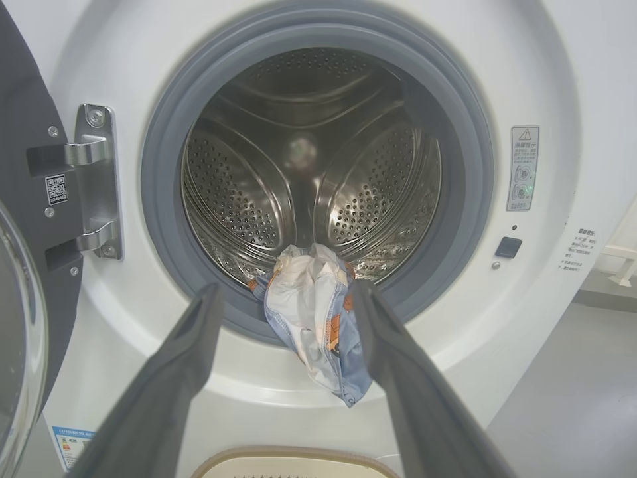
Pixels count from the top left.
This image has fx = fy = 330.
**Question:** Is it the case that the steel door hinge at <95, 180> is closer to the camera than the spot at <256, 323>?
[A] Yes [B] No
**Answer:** A

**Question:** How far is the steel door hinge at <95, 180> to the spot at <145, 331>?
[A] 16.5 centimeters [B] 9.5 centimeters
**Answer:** A

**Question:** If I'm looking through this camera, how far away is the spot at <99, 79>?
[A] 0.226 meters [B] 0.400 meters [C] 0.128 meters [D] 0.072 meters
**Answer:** A

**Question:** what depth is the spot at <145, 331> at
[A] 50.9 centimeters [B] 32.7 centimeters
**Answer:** B

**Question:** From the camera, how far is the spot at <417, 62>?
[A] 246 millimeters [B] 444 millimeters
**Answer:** A

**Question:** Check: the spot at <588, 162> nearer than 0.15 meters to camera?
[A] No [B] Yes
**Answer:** A

